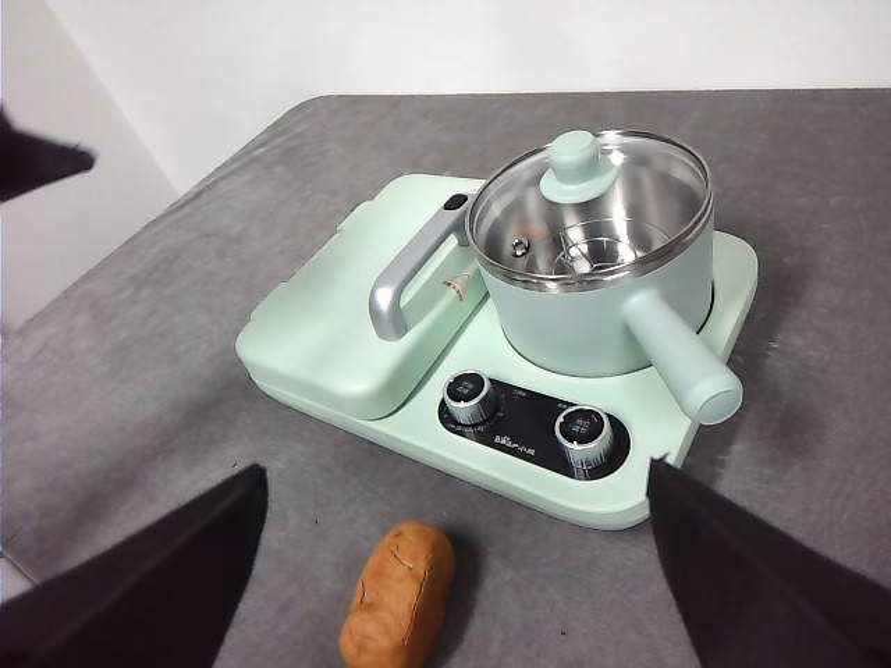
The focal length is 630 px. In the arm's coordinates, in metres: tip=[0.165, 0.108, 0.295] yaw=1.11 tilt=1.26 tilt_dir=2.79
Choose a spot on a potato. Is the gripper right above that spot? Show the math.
Potato: pixel (400, 592)
Going straight down, the gripper lands: below the image
Gap right in the image ≈ -0.111 m
Gap up in the image ≈ 0.106 m
Image right, in the arm's axes = (cos(yaw), sin(yaw)) = (cos(1.11), sin(1.11)) = (0.445, 0.896)
Image up, in the arm's axes = (-sin(yaw), cos(yaw)) = (-0.896, 0.445)
Move = gap right × image right + gap up × image up = -0.111 × (0.445, 0.896) + 0.106 × (-0.896, 0.445) = (-0.144, -0.052) m
Target = tip + move = (0.165, 0.108) + (-0.144, -0.052) = (0.021, 0.056) m
Distance to move = √((-0.144)² + (-0.052)²) = 0.153 m
Lined up (within 0.02 m)? 0.153 ≥ 0.02, so no
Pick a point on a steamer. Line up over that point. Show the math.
Steamer: pixel (600, 284)
Going straight down, the gripper lands: below the image
Gap right in the image ≈ 0.043 m
Gap up in the image ≈ 0.220 m
Image right, in the arm's axes = (cos(yaw), sin(yaw)) = (cos(1.11), sin(1.11)) = (0.445, 0.896)
Image up, in the arm's axes = (-sin(yaw), cos(yaw)) = (-0.896, 0.445)
Move = gap right × image right + gap up × image up = 0.043 × (0.445, 0.896) + 0.220 × (-0.896, 0.445) = (-0.178, 0.136) m
Target = tip + move = (0.165, 0.108) + (-0.178, 0.136) = (-0.013, 0.244) m
Distance to move = √((-0.178)² + 0.136²) = 0.224 m
Already lined up (within 0.02 m)? 0.224 ≥ 0.02, so no
